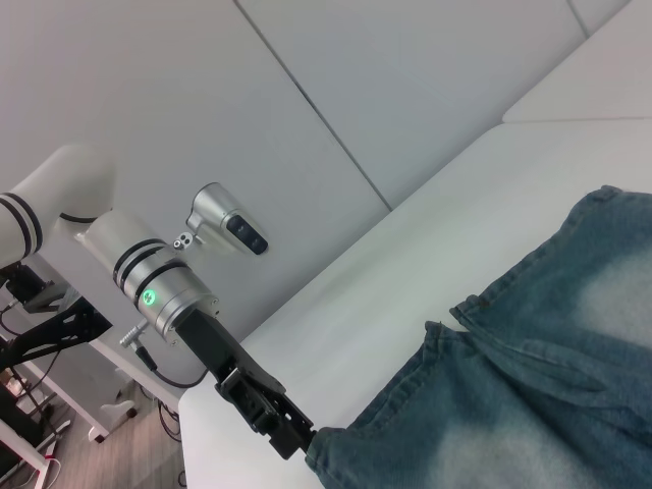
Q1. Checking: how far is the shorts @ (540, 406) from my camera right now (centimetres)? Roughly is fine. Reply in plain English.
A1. From the viewpoint of this photo, the shorts @ (540, 406) is 40 centimetres away.

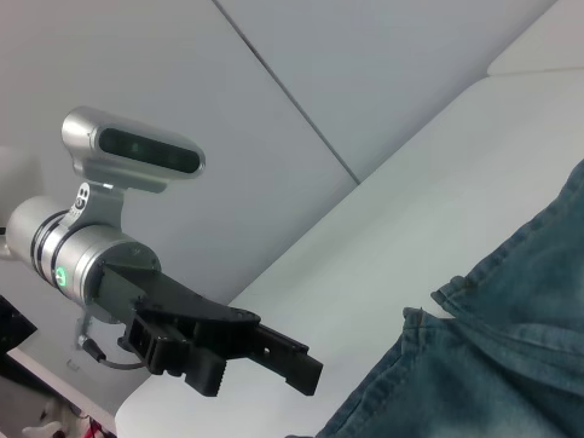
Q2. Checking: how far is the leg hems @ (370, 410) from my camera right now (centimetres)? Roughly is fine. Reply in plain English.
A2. From the viewpoint of this photo, the leg hems @ (370, 410) is 49 centimetres away.

